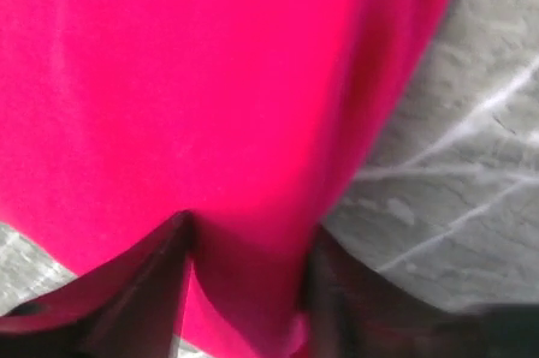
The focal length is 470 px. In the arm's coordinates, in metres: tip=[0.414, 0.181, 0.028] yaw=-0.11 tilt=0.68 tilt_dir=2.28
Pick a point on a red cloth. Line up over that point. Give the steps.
Red cloth: pixel (104, 55)
Where the gripper would land: (242, 223)
Gap right in the image ≈ -0.046 m
Gap up in the image ≈ 0.049 m
Image right, in the arm's axes = (cos(yaw), sin(yaw)) = (cos(-0.11), sin(-0.11)) = (0.994, -0.110)
Image up, in the arm's axes = (-sin(yaw), cos(yaw)) = (0.110, 0.994)
Move = gap right × image right + gap up × image up = -0.046 × (0.994, -0.110) + 0.049 × (0.110, 0.994) = (-0.040, 0.054) m
Target = tip + move = (0.414, 0.181) + (-0.040, 0.054) = (0.374, 0.235) m
Distance to move = √((-0.040)² + 0.054²) = 0.067 m
Lined up before moving (within 0.02 m)? 0.067 ≥ 0.02, so no
